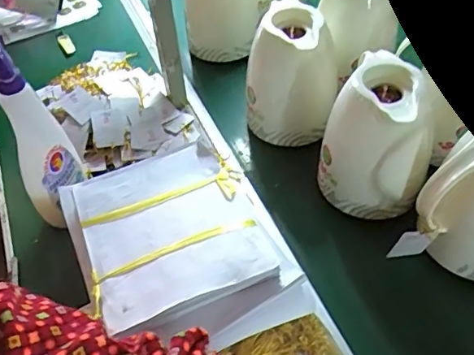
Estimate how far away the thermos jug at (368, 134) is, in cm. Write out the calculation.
Endpoints: (399, 57), (359, 218)
Actual size ≈ 21.4 cm
Apparent size = √((399 − 359)² + (218 − 57)²) = 166 px
Focal length ≈ 510 px
Depth = focal length × actual size ÷ apparent size = 510 × 21.4 ÷ 166 = 65.7 cm
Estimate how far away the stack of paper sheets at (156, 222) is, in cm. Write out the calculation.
Endpoints: (83, 308), (276, 243)
Actual size ≈ 23.0 cm
Apparent size = √((276 − 83)² + (308 − 243)²) = 204 px
Depth = focal length × actual size ÷ apparent size = 510 × 23.0 ÷ 204 = 57.5 cm
